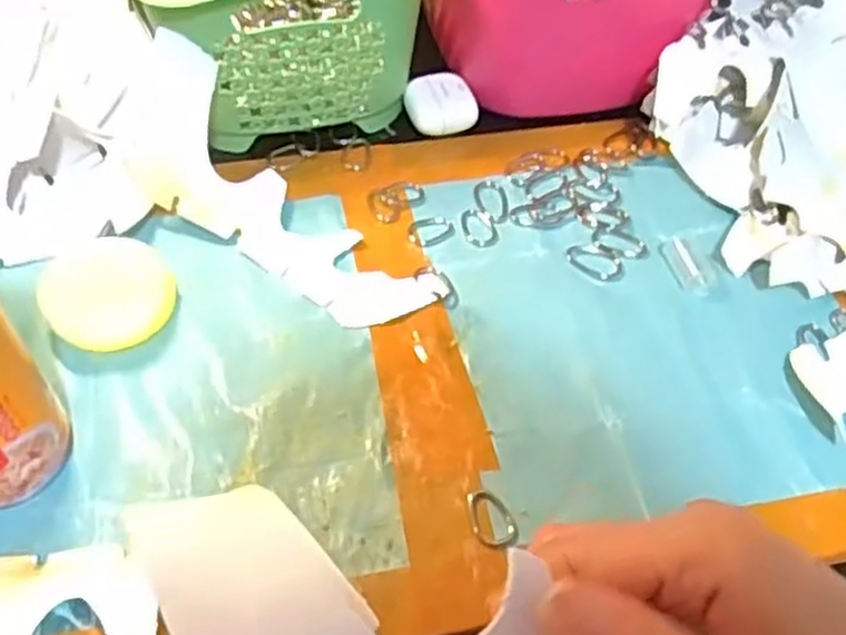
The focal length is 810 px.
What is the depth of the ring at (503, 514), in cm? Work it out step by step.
Edge pixels: (490, 491), (490, 548)
Actual span ≈ 2.8 cm
Span in pixels = 548 - 491 = 57 px
Distance from the camera = focal length · actual span / span in pixels = 810 · 2.8 / 57 = 39.8 cm
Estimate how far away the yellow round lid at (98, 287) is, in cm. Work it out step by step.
Edge pixels: (35, 294), (177, 294)
Actual span ≈ 7.7 cm
Span in pixels = 177 - 35 = 142 px
Distance from the camera = focal length · actual span / span in pixels = 810 · 7.7 / 142 = 43.9 cm
